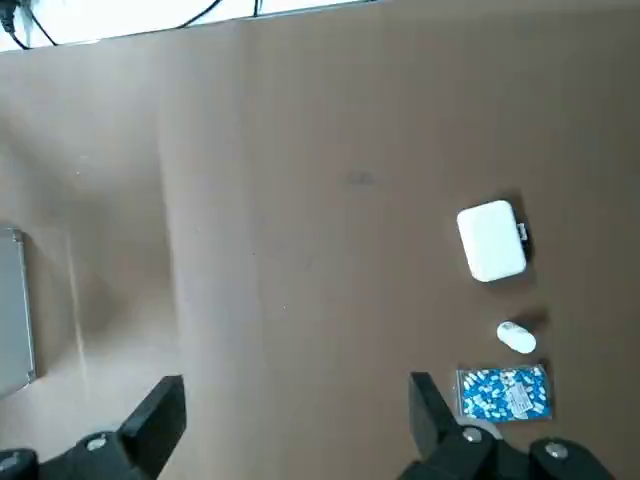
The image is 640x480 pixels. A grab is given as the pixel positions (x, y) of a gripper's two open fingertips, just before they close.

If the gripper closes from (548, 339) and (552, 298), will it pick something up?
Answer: No

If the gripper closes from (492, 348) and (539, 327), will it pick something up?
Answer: Yes

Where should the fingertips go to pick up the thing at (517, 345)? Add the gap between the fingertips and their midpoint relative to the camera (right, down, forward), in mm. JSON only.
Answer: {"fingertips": [[505, 352], [524, 321]], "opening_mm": 53, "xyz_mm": [279, 138, 555]}

